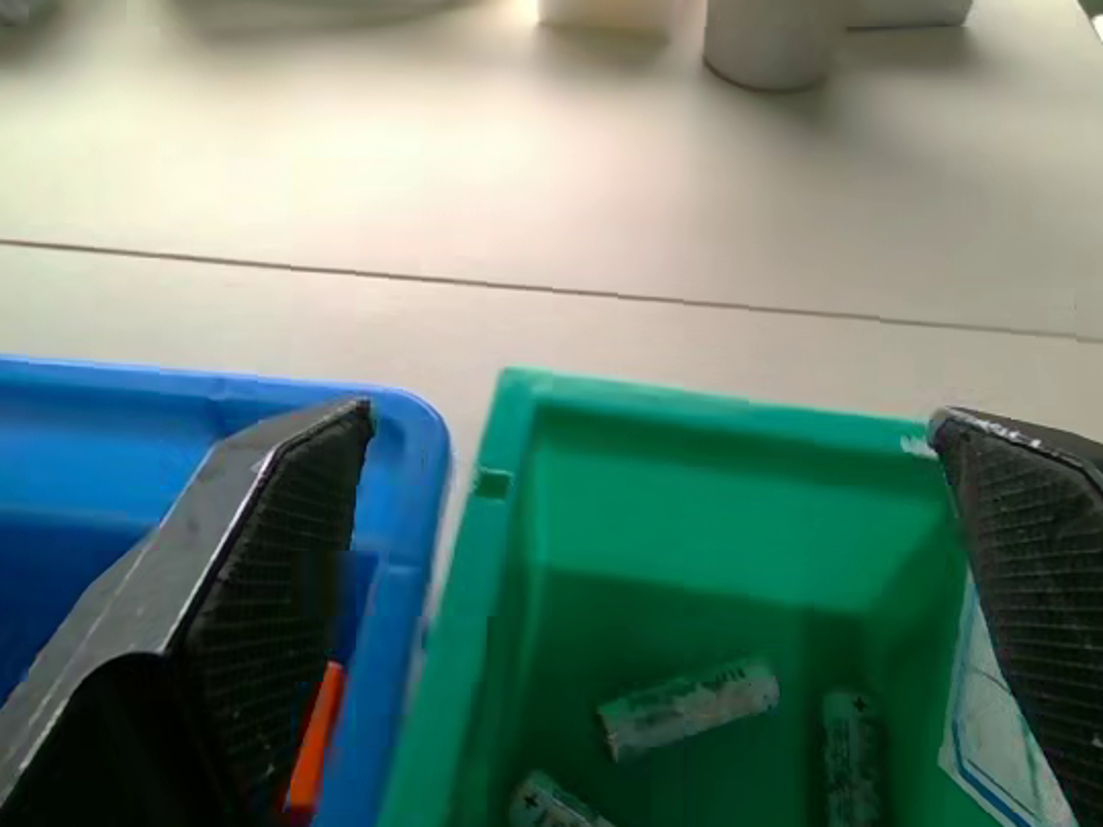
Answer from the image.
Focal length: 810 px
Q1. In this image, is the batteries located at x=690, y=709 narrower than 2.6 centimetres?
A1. yes

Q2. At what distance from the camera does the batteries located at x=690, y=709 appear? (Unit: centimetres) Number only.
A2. 21.4

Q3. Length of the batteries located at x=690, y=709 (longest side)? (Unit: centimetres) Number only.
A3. 5.0

